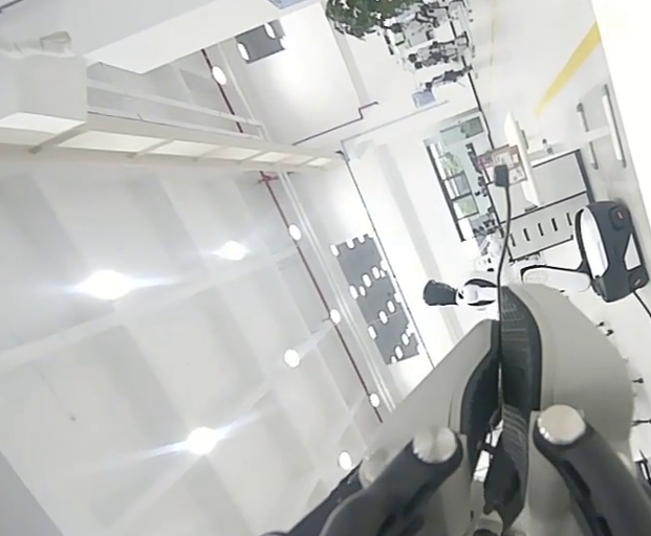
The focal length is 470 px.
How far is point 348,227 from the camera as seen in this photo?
8.065 m

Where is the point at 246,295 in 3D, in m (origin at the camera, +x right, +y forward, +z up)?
(-0.924, 7.139, -0.419)

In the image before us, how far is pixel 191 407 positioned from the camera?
5.822 meters

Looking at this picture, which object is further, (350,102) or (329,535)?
(350,102)

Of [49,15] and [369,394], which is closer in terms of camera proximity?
[49,15]

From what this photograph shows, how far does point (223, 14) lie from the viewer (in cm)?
530.8

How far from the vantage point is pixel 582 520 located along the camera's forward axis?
0.218ft

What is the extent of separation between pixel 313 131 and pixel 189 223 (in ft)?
7.445

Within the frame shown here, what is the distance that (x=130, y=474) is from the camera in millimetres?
5158

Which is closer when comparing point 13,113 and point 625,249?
point 625,249

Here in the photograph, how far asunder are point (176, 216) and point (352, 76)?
3.023m

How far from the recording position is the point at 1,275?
541.8 centimetres

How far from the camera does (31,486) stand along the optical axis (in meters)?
4.739

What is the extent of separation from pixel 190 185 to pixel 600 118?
18.795ft

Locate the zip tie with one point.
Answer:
[505, 208]

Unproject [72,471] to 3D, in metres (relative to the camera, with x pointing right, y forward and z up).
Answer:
(-1.999, 4.933, -1.801)

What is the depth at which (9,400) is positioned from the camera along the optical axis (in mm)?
4958

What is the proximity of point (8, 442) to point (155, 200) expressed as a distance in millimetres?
3100
